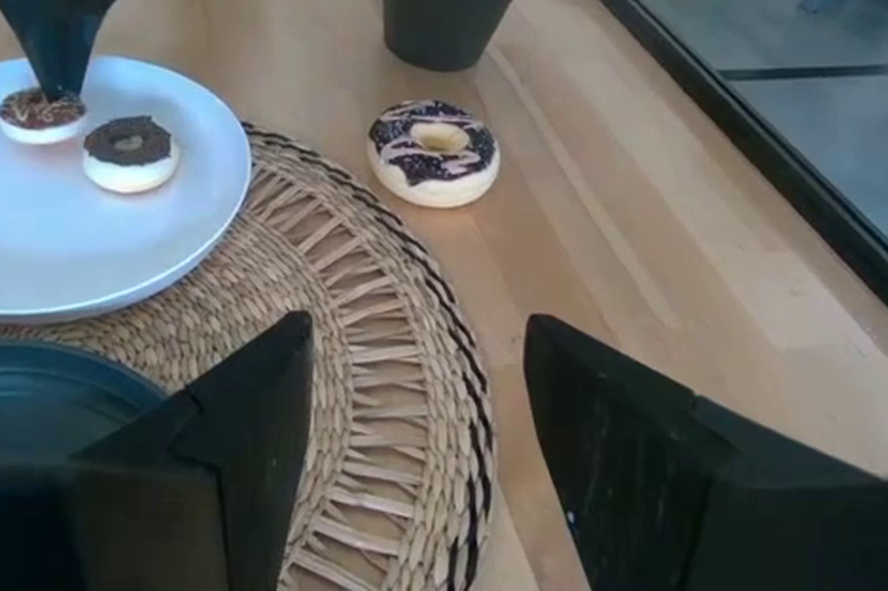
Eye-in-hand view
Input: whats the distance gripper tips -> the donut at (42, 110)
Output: Measured from the fingertips, the donut at (42, 110) is 30.7 cm away.
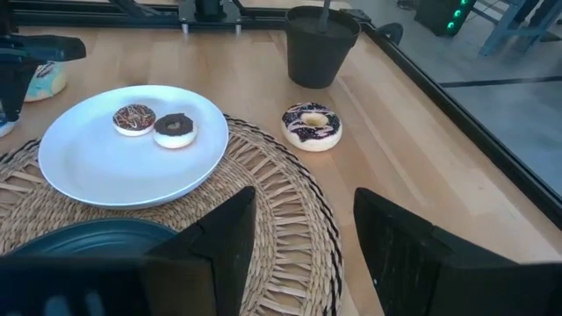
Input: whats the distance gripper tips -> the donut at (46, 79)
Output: Measured from the fingertips, the donut at (46, 79) is 44.7 cm away.
